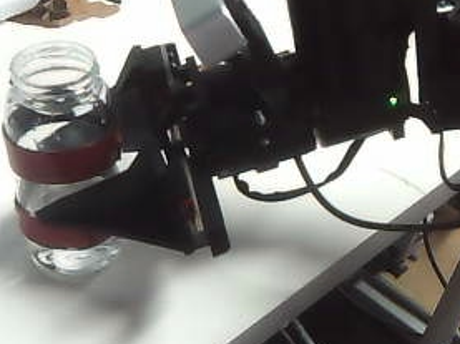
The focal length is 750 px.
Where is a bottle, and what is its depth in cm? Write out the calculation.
Location: (62, 140)
Endpoints: (47, 42), (83, 277)
Span in pixels = √((83 − 47)² + (277 − 42)²) = 238 px
Real span ≈ 13.5 cm
Depth = focal length × real span / span in pixels = 750 × 13.5 / 238 = 42.5 cm
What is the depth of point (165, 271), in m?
0.471
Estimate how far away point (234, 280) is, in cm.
46.9
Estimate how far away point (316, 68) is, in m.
0.374
